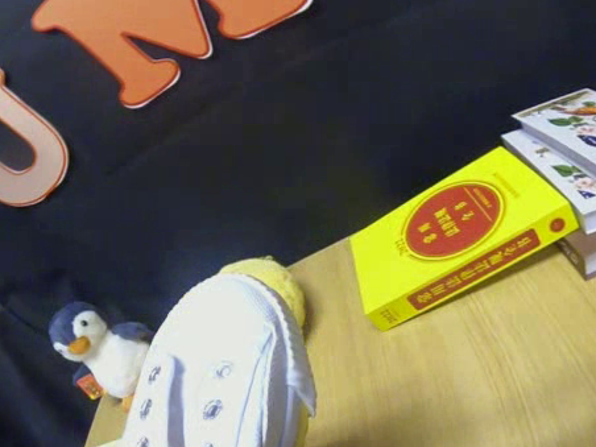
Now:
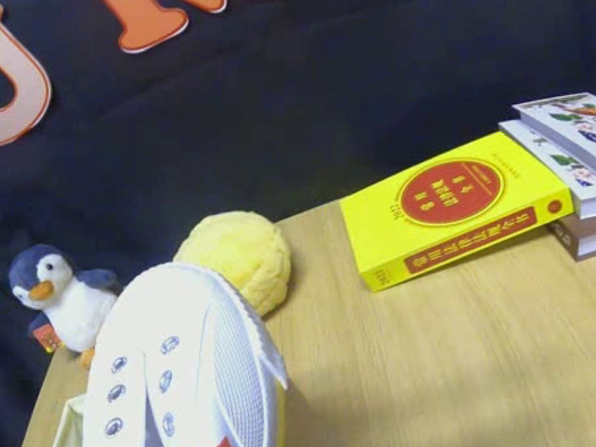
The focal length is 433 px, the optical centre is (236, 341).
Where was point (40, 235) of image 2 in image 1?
[81, 285]
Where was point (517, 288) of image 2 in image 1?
[523, 315]
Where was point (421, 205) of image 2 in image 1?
[424, 237]
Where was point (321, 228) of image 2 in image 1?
[332, 268]
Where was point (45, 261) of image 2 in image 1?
[80, 318]
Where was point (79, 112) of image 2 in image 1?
[96, 169]
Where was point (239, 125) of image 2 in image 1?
[248, 169]
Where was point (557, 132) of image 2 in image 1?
[556, 140]
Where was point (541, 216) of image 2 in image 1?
[544, 237]
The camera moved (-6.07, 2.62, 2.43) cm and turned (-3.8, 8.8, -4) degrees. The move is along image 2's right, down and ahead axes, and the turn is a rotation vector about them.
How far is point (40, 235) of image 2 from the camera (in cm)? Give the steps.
In image 1: (81, 285)
Lens distortion: too large to triangulate
Depth ≈ 87.3 cm
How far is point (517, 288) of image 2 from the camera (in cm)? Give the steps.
In image 1: (523, 315)
Lens distortion: too large to triangulate
Depth ≈ 38.1 cm
